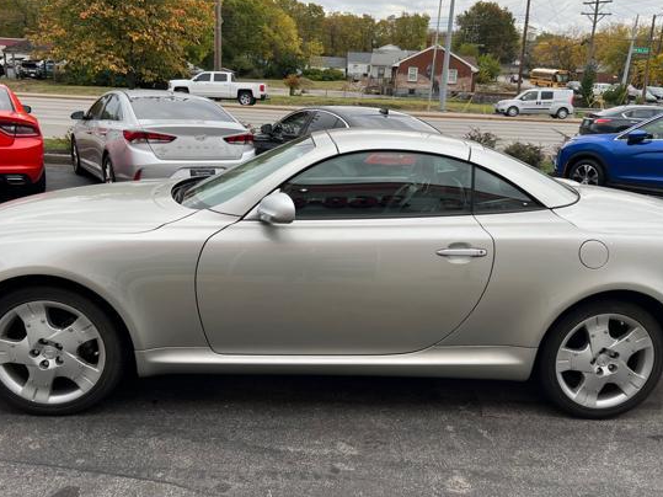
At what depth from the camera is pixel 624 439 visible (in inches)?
126

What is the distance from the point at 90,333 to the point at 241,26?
79586 millimetres

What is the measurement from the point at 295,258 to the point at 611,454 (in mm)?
1825

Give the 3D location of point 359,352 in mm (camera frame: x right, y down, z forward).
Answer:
(145, 529, 3205)

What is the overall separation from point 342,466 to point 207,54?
69.6m

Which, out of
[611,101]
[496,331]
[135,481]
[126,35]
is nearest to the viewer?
[135,481]

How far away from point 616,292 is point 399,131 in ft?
4.93

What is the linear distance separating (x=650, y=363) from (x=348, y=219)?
1.77 m

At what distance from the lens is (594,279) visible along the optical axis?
124 inches

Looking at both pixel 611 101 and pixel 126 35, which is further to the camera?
pixel 611 101

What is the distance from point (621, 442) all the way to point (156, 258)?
8.22 ft

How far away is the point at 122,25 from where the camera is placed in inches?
1403

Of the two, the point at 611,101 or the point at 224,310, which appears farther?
the point at 611,101

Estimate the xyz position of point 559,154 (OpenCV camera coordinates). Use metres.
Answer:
(3.92, -1.62, 10.74)

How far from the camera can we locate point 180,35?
3753 cm

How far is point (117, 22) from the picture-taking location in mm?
35427

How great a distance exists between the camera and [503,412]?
11.2 ft

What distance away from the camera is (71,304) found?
3.03 meters

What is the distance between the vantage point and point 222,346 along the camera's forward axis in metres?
3.16

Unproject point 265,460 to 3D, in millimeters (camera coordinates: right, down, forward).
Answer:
(-305, 977, 2908)

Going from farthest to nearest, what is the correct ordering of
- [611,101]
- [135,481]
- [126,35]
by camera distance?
1. [611,101]
2. [126,35]
3. [135,481]

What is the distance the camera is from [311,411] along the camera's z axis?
336 cm

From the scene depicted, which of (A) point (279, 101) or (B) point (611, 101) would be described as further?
(B) point (611, 101)
